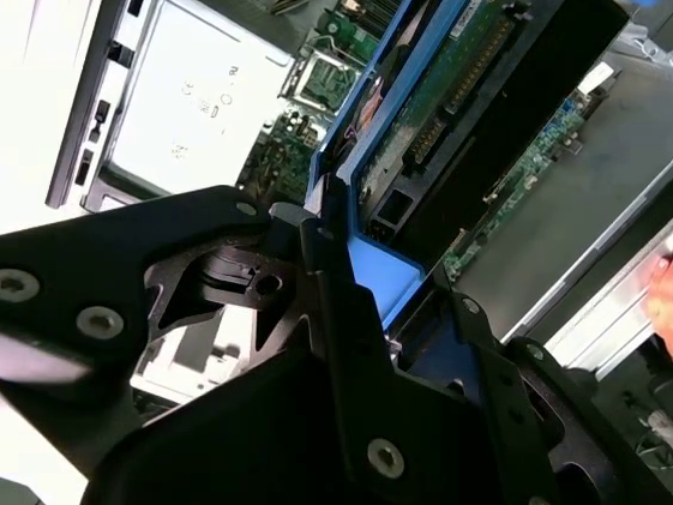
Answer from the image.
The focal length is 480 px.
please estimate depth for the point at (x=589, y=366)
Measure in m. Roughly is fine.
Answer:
0.60
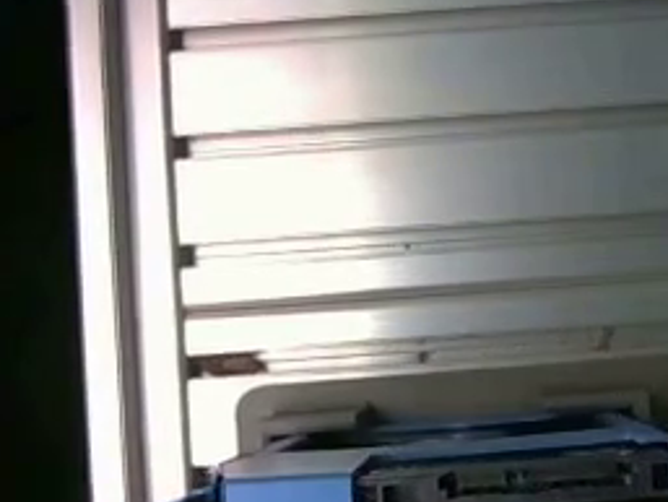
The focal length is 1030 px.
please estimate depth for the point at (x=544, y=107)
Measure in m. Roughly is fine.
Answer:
0.37
